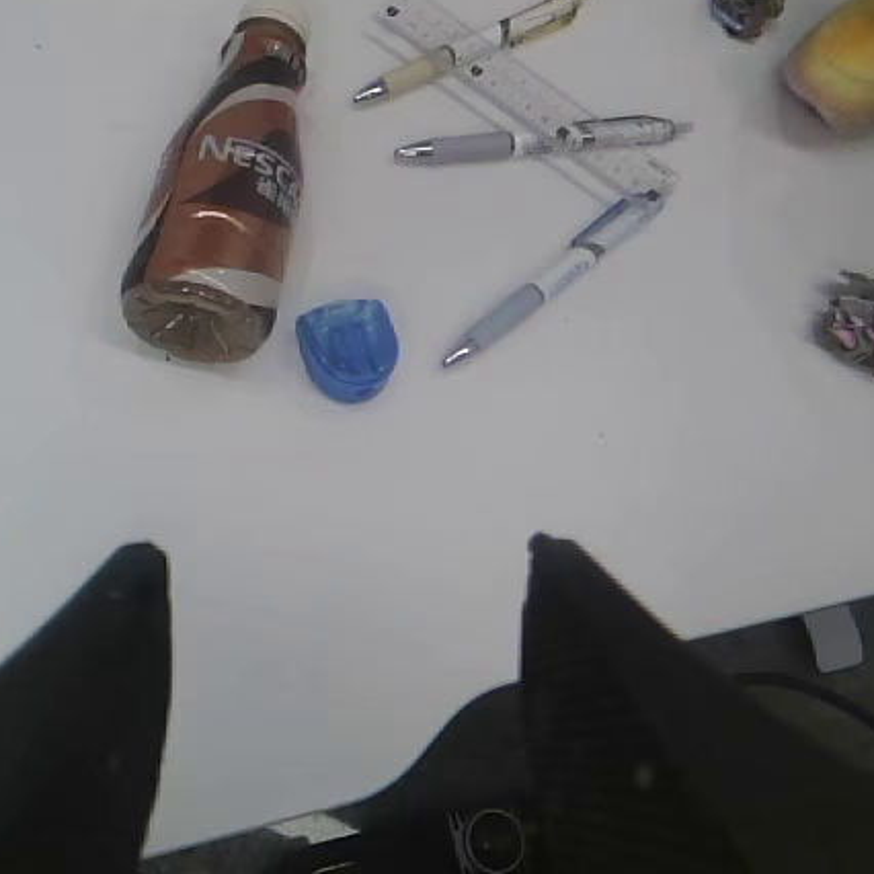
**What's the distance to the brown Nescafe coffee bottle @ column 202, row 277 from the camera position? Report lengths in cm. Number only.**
35.2

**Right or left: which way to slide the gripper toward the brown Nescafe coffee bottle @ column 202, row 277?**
left

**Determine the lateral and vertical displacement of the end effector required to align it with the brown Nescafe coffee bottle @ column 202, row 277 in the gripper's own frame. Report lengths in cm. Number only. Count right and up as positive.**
(-4.9, -3.0)

